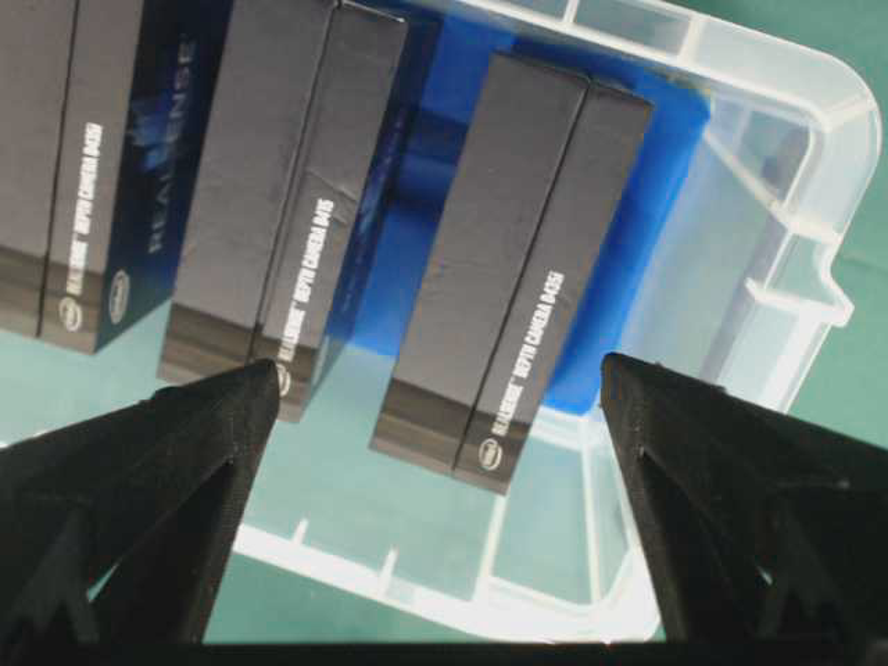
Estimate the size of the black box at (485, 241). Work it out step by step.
True span ≈ 14.2 cm
Opposite edges: (415, 462), (541, 67)
Span in pixels = √((541 − 415)² + (462 − 67)²) = 415 px
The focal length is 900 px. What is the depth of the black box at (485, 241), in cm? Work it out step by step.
Depth = focal length × true span / span in pixels = 900 × 14.2 / 415 = 30.8 cm
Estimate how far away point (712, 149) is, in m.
0.34
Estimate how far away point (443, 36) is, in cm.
36.0
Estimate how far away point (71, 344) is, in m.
0.33
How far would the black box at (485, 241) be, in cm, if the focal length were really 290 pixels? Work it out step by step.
Depth = focal length × true span / span in pixels = 290 × 14.2 / 415 = 9.9 cm
